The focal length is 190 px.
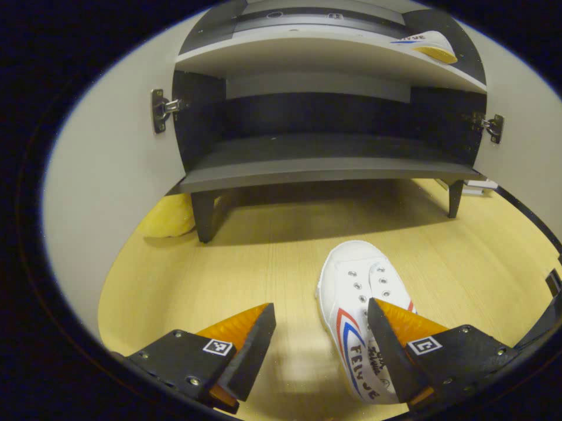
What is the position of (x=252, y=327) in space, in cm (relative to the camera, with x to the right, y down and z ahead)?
(-2.3, 8.5, 9.9)

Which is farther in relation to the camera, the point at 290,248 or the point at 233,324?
the point at 290,248

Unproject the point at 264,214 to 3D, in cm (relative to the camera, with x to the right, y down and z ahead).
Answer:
(-2.9, 0.8, 33.7)

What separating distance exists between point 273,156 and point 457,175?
0.270 m

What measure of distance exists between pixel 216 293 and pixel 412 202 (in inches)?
15.37

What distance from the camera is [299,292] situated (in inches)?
7.77

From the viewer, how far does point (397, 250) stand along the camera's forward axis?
0.724ft

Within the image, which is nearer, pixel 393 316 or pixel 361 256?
pixel 393 316

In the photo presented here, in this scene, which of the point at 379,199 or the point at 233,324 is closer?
the point at 233,324

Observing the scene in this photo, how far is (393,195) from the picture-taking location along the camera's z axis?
340mm

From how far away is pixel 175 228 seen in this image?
11.02 inches

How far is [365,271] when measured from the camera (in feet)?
0.544

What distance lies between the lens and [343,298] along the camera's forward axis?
0.142 m

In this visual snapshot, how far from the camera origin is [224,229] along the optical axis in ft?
1.031

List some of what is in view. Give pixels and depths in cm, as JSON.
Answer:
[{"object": "floor", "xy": [296, 312], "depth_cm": 17.5}]

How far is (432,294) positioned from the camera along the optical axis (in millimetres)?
147

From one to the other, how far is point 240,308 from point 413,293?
204mm

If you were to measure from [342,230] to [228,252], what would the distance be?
178mm
